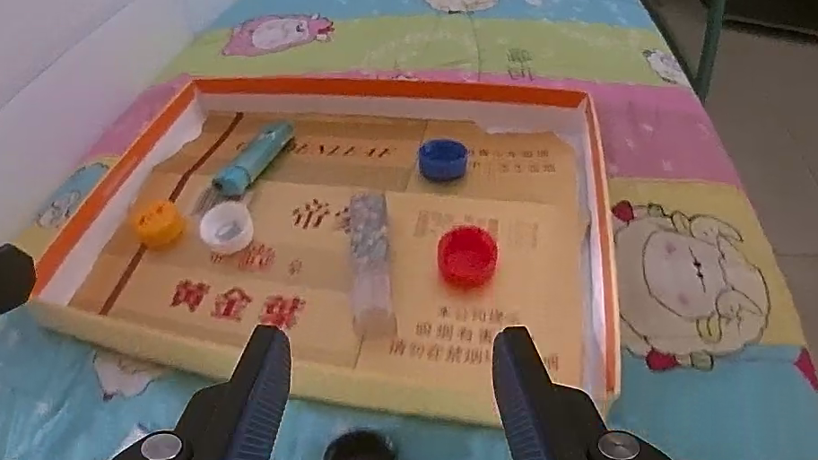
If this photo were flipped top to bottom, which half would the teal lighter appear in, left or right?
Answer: Left.
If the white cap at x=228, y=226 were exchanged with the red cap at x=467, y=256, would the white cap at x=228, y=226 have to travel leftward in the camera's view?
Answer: No.
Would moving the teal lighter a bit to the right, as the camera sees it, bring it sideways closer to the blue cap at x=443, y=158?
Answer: Yes.
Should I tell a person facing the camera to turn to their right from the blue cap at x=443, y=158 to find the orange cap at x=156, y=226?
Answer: Yes.
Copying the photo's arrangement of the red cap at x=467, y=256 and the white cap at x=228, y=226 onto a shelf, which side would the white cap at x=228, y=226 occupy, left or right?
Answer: Left.
